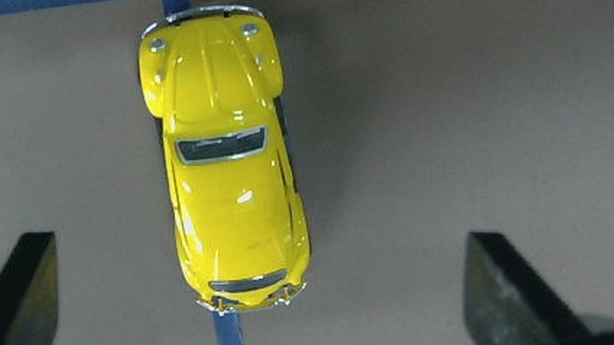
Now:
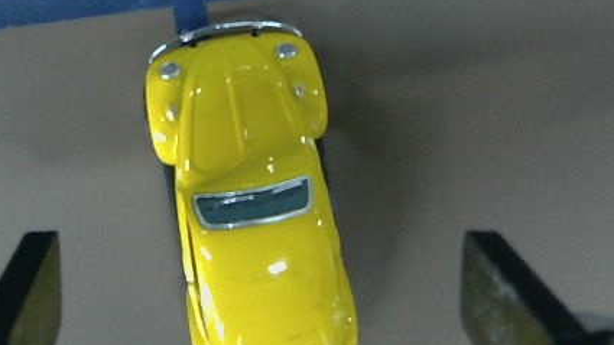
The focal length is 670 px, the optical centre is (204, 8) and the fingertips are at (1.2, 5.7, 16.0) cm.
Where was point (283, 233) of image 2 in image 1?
[245, 167]
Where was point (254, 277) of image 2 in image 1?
[222, 200]
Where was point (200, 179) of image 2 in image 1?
[181, 128]
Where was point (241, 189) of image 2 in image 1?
[213, 135]
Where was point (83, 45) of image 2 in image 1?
[89, 24]
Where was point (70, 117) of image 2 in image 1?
[79, 81]
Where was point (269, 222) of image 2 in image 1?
[234, 159]
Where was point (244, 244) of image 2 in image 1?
[215, 176]
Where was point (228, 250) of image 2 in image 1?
[202, 181]
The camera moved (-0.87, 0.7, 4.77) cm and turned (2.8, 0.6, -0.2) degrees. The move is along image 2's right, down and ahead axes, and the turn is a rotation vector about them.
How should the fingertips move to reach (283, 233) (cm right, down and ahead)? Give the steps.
Same point in image 1: (245, 167)
Lens distortion: small
Without the rotation = (245, 167) rotated by (-2.8, -0.6, 0.2) degrees = (238, 202)
Parallax in x = 238 - 283 = -45 px
Pixels from centre = 238 - 204 = 34 px
Depth = (focal length × move right - pixels from centre × move ahead) / parallax = (670 × (-0.87) - 34 × 4.77) / (-45) = (-582.9 - 162.18) / (-45) = -745.08 / (-45) = 16.6 cm
Right of the camera = (x - centre x) × depth / focal length = (283 - 204) × 16.6 / 670 = 2.0 cm
Down from the camera = (y - centre y) × depth / focal length = (233 - 8) × 16.6 / 670 = 5.6 cm
From the fingertips = (right, down, depth) - fingertips = (2.0, 5.6, 16.6) - (1.2, 5.7, 16.0) = (0.8, -0.1, 0.6) cm
Between the fingers? maybe
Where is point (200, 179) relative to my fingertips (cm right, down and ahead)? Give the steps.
Same point in image 1: (181, 128)
Lens distortion: small
Without the rotation = (181, 128) rotated by (-2.8, -0.6, 0.2) degrees = (173, 162)
Parallax in x = 173 - 200 = -27 px
Pixels from centre = 173 - 204 = -31 px
Depth = (focal length × move right - pixels from centre × move ahead) / parallax = (670 × (-0.87) - (-31) × 4.77) / (-27) = (-582.9 - (-147.87)) / (-27) = -435.03 / (-27) = 16.1 cm
Right of the camera = (x - centre x) × depth / focal length = (200 - 204) × 16.1 / 670 = -0.1 cm
Down from the camera = (y - centre y) × depth / focal length = (179 - 8) × 16.1 / 670 = 4.1 cm
From the fingertips = (right, down, depth) - fingertips = (-0.1, 4.1, 16.1) - (1.2, 5.7, 16.0) = (-1.3, -1.6, 0.1) cm
Between the fingers? maybe
